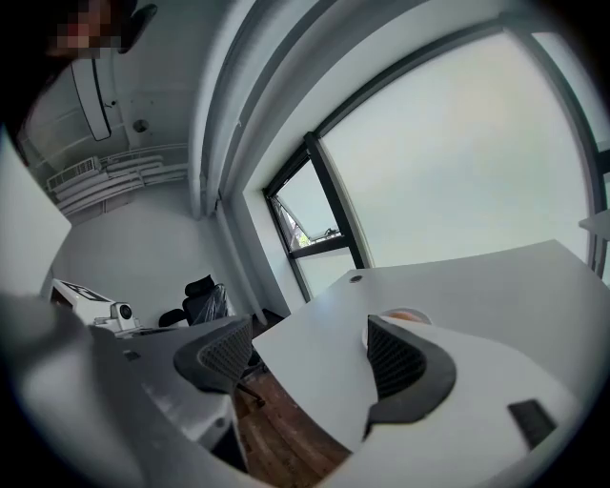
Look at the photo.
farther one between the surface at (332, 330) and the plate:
The surface at (332, 330).
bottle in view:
No.
